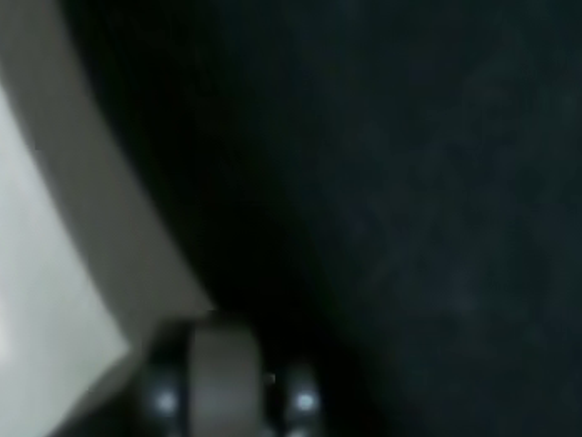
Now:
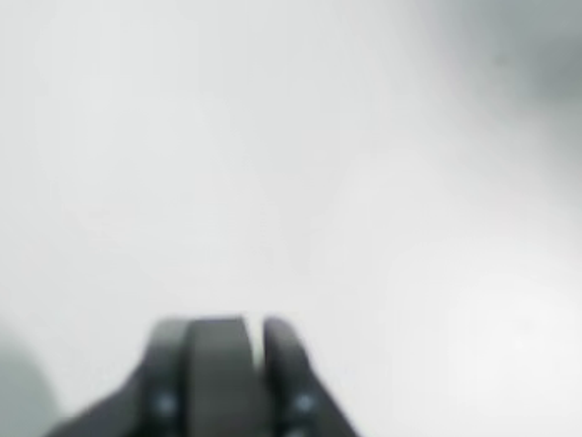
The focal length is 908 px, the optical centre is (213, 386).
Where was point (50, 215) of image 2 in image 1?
out of view
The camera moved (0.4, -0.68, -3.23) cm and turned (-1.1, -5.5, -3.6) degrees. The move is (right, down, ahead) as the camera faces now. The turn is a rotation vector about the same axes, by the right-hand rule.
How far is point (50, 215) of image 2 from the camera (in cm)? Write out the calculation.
In image 1: out of view, so can't triangulate
Depth by eye ≈ 15.0 cm
